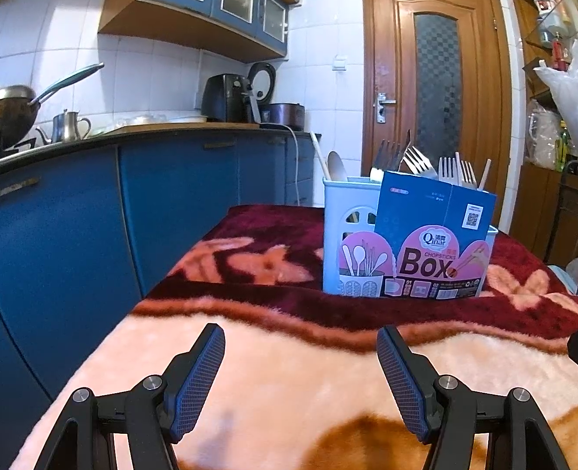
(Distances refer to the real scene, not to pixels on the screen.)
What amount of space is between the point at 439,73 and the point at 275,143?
1.002 m

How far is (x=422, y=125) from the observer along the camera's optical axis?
4.116ft

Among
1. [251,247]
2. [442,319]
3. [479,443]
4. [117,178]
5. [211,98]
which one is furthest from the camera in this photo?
[211,98]

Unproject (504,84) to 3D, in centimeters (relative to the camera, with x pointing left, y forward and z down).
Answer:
(-115.3, 94.4, -87.3)

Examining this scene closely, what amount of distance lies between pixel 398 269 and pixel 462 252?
2.64 inches

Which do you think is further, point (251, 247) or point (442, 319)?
point (251, 247)

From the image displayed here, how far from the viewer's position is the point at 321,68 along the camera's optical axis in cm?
139.9

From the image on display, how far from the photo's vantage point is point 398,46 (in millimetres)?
1144

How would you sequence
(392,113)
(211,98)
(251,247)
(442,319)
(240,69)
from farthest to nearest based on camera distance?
(240,69)
(392,113)
(211,98)
(251,247)
(442,319)

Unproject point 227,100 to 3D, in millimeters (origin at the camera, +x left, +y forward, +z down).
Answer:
(279, 1082, -605)

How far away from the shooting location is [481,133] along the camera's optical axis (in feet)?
3.653

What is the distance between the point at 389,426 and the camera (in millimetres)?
117

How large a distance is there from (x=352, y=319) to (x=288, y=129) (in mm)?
1158

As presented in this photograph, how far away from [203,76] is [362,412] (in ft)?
5.254

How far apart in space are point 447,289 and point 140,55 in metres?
1.381

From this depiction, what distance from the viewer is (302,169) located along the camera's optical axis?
1.459 meters

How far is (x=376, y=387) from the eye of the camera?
5.79 inches

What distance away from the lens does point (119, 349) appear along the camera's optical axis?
0.174m

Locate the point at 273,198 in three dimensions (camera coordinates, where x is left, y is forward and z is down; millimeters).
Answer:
(70, 1218, -165)

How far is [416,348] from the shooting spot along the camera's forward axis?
0.576ft

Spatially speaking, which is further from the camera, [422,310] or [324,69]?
[324,69]

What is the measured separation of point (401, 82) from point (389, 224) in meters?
1.400

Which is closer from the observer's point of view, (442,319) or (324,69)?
(442,319)
